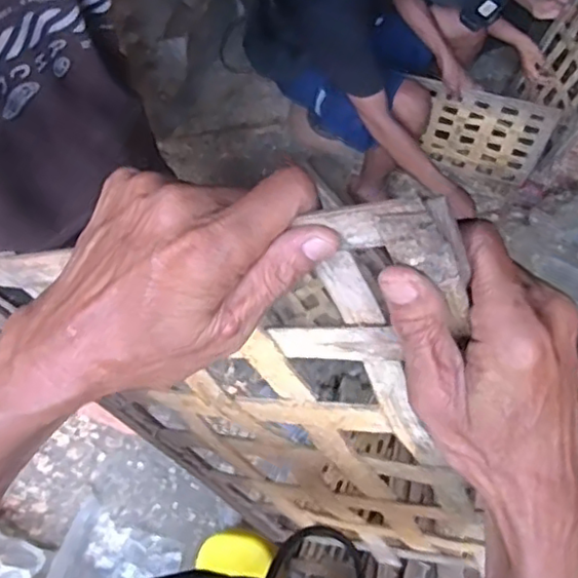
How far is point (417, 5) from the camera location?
1.51m

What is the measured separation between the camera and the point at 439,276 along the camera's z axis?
10.78 inches

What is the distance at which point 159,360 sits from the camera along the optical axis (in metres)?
0.29

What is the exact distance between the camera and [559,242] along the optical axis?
5.180 ft

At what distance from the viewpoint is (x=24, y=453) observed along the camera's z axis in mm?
344

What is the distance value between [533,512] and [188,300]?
0.18m

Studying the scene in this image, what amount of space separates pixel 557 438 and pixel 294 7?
4.343ft

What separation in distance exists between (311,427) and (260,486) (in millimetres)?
199

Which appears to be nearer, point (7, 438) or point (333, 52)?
point (7, 438)

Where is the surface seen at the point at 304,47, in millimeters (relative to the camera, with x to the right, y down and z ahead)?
(37, -563, 1500)

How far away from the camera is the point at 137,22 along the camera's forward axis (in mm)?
1613

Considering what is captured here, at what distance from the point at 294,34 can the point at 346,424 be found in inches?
48.74

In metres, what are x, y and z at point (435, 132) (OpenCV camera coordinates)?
(0.413, -0.439, 1.814)

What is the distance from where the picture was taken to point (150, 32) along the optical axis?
1666mm

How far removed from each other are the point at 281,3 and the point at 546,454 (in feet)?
4.39

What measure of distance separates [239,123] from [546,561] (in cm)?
199.0

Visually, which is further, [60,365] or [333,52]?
[333,52]

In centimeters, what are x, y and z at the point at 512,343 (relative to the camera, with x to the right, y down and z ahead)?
(9.2, 2.2, 27.1)

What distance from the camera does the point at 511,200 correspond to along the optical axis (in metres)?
1.81

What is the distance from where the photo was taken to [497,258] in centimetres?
27.8
